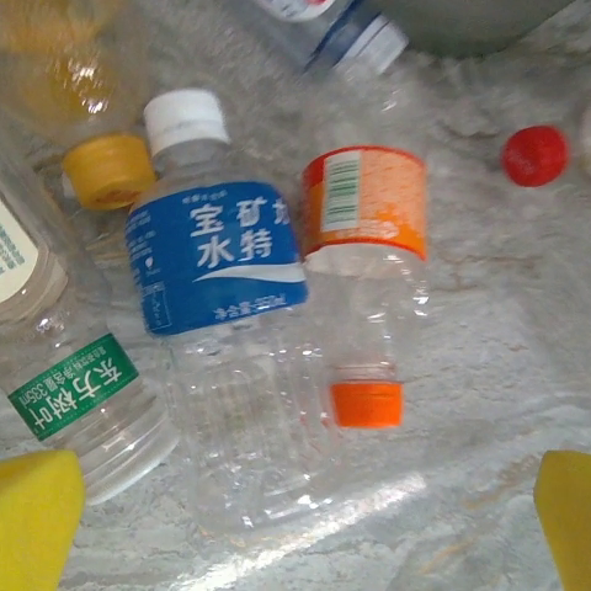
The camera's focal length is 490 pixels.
Estimate where the green-label bottle is relative to the camera in 3D, returning x, y, z in inches with axes x right, y down, z forward.
(-2.9, 1.1, 6.1)
